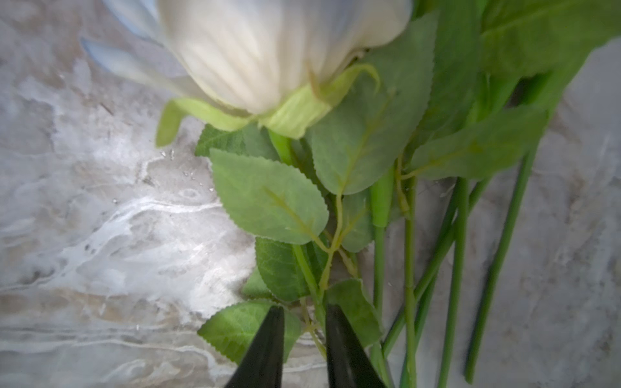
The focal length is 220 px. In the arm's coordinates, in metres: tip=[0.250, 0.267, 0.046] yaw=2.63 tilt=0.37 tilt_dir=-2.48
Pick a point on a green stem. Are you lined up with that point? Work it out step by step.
Green stem: at (456, 276)
Spot straight below the gripper: (302, 295)
Error right in the picture ≈ 0.102 m
Error up in the picture ≈ -0.004 m
Picture right, in the arm's axes = (cos(yaw), sin(yaw)) = (cos(2.63), sin(2.63)) = (-0.872, 0.490)
Picture up, in the arm's axes = (-sin(yaw), cos(yaw)) = (-0.490, -0.872)
Move = error right × picture right + error up × picture up = 0.102 × (-0.872, 0.490) + (-0.004) × (-0.490, -0.872) = (-0.087, 0.053) m
New position = tip + move = (0.250, 0.267) + (-0.087, 0.053) = (0.163, 0.320) m
Distance to move = √((-0.087)² + 0.053²) = 0.102 m
Lined up (within 0.02 m)? 0.102 ≥ 0.02, so no
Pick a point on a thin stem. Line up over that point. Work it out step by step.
Thin stem: at (492, 278)
Spot straight below the gripper: (302, 295)
Error right in the picture ≈ 0.133 m
Error up in the picture ≈ -0.008 m (measured parallel to the ground, though from here the point appears above the landing spot)
Picture right, in the arm's axes = (cos(yaw), sin(yaw)) = (cos(2.63), sin(2.63)) = (-0.872, 0.490)
Picture up, in the arm's axes = (-sin(yaw), cos(yaw)) = (-0.490, -0.872)
Move = error right × picture right + error up × picture up = 0.133 × (-0.872, 0.490) + (-0.008) × (-0.490, -0.872) = (-0.112, 0.072) m
New position = tip + move = (0.250, 0.267) + (-0.112, 0.072) = (0.138, 0.339) m
Distance to move = √((-0.112)² + 0.072²) = 0.133 m
Lined up already (within 0.02 m)? 0.133 ≥ 0.02, so no
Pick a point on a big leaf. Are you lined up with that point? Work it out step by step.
Big leaf: at (359, 139)
Spot straight below the gripper: (302, 295)
Error right in the picture ≈ 0.019 m
Error up in the picture ≈ 0.071 m
Picture right, in the arm's axes = (cos(yaw), sin(yaw)) = (cos(2.63), sin(2.63)) = (-0.872, 0.490)
Picture up, in the arm's axes = (-sin(yaw), cos(yaw)) = (-0.490, -0.872)
Move = error right × picture right + error up × picture up = 0.019 × (-0.872, 0.490) + 0.071 × (-0.490, -0.872) = (-0.051, -0.053) m
New position = tip + move = (0.250, 0.267) + (-0.051, -0.053) = (0.199, 0.214) m
Distance to move = √((-0.051)² + (-0.053)²) = 0.074 m
Lined up (within 0.02 m)? 0.074 ≥ 0.02, so no
